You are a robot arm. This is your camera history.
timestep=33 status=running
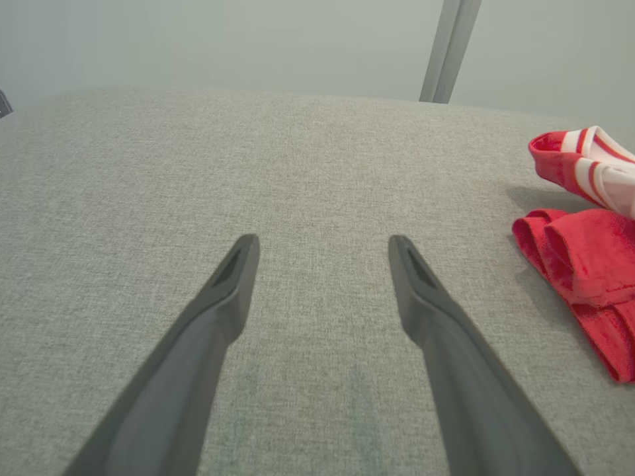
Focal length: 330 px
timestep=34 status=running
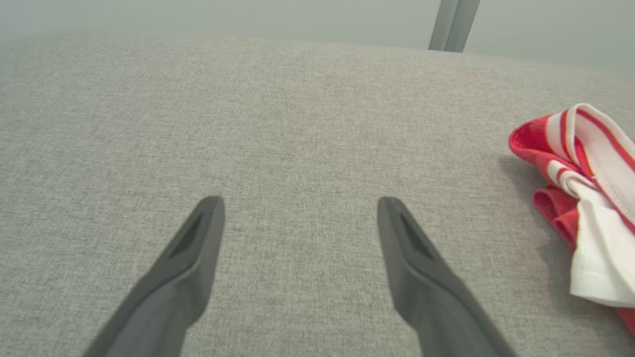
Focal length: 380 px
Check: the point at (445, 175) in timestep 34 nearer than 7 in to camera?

No.

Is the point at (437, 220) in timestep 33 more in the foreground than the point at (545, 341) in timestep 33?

No.

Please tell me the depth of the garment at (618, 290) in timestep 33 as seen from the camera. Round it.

Estimated at 6 in.

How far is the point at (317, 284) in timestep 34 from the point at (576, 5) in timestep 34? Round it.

Just about 31 in.

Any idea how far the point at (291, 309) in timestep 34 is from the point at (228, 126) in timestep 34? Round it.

The distance is about 6 in.

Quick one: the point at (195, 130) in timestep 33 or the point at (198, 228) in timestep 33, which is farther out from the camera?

The point at (195, 130) in timestep 33 is more distant.

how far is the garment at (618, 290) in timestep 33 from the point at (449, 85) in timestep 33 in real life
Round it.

Just about 26 in.

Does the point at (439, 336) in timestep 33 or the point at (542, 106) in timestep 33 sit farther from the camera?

The farther one is the point at (542, 106) in timestep 33.

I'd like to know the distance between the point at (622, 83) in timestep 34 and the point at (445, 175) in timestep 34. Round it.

The distance is about 11 in.

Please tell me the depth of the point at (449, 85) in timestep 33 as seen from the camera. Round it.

Looks like 27 in.

